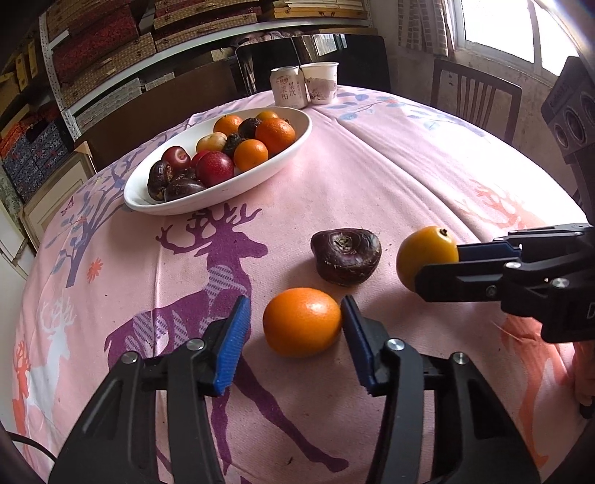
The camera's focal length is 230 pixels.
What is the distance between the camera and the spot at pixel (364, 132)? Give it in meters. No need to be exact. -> 0.27 meters.
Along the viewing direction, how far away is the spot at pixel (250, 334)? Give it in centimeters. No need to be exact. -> 13 centimeters.
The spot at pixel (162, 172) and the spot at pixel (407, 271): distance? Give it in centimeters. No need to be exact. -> 24 centimeters.
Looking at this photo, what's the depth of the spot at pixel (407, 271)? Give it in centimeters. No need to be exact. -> 11 centimeters.
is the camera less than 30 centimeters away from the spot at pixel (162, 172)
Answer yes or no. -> Yes.
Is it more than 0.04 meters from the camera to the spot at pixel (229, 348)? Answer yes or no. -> Yes.
